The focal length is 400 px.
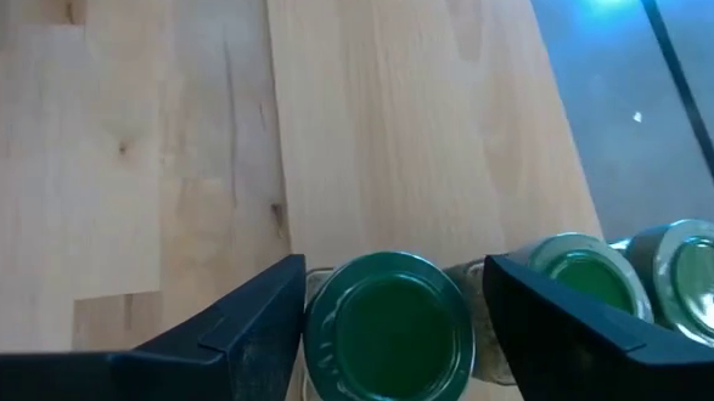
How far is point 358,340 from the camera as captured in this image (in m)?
0.09

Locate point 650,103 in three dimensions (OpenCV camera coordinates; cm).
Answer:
(111.3, -36.7, 147.3)

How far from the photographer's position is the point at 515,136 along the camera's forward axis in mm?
254

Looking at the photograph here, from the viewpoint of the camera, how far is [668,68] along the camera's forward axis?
1555mm

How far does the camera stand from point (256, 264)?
9.52 inches

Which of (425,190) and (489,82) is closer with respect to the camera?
(425,190)

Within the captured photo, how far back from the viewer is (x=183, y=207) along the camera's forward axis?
9.53 inches

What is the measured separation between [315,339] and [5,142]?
0.824 ft

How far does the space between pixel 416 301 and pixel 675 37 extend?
2137mm

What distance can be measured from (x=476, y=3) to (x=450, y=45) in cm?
4.6

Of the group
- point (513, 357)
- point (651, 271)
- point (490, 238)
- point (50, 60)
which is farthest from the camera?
point (50, 60)

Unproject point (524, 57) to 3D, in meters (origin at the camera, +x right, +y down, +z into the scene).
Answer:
(0.118, -0.101, 0.276)

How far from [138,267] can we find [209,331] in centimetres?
19.4

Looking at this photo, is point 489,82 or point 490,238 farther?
point 489,82

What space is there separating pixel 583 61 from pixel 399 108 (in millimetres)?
1538

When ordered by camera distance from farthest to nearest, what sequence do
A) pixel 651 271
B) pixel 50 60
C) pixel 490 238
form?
pixel 50 60
pixel 490 238
pixel 651 271

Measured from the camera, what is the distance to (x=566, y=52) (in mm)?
1453

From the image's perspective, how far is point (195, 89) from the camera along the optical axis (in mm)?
265

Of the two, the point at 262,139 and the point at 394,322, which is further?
the point at 262,139

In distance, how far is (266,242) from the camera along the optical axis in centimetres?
24.7

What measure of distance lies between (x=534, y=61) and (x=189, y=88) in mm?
240

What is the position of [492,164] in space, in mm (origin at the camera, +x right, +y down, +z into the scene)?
(84, -22, 244)

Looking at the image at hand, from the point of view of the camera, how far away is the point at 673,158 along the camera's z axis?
1.41m
